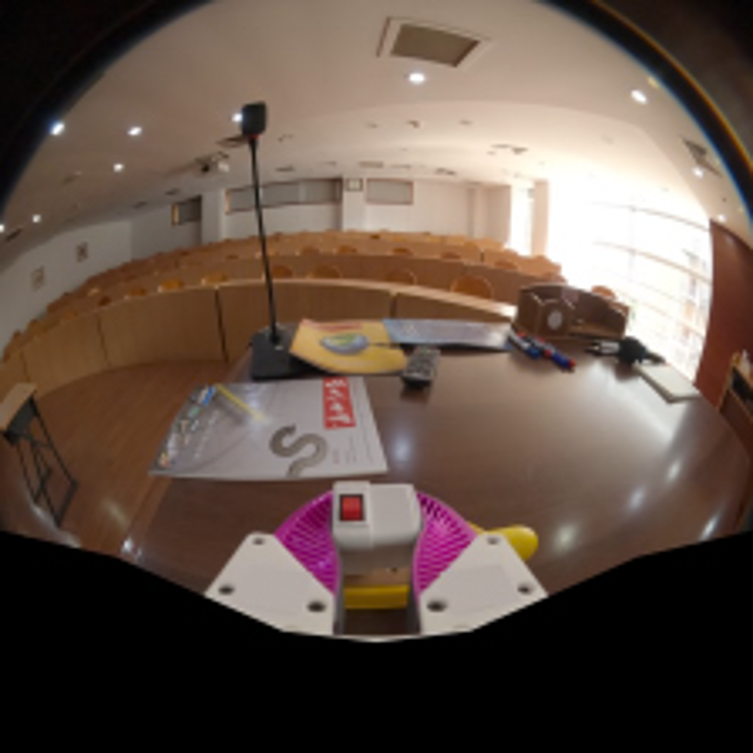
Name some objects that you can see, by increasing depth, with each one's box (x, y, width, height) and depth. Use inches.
white magazine: [151, 376, 236, 105]; 13.8 in
remote control: [403, 346, 37, 41]; 19.1 in
yellow book: [289, 319, 118, 54]; 22.6 in
blue-gray booklet: [383, 319, 128, 31]; 26.2 in
wooden chair: [450, 276, 44, 23]; 102.0 in
wooden chair: [387, 269, 30, 17]; 103.6 in

